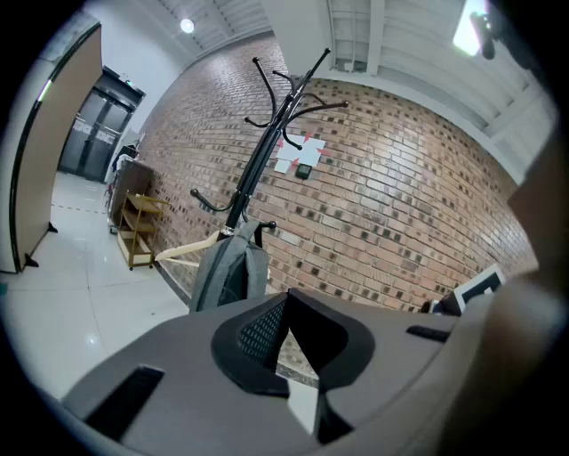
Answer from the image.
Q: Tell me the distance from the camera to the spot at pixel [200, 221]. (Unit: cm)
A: Approx. 101.3 centimeters
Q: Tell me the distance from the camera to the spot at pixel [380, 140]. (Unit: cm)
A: Approx. 68.6 centimeters
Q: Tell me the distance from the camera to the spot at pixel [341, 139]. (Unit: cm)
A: Approx. 75.9 centimeters
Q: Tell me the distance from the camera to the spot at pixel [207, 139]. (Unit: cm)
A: Approx. 112.6 centimeters
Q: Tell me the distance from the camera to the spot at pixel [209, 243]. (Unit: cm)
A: Approx. 40.6 centimeters
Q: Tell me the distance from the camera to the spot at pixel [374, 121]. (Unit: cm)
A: Approx. 70.0 centimeters
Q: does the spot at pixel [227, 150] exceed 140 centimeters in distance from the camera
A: No
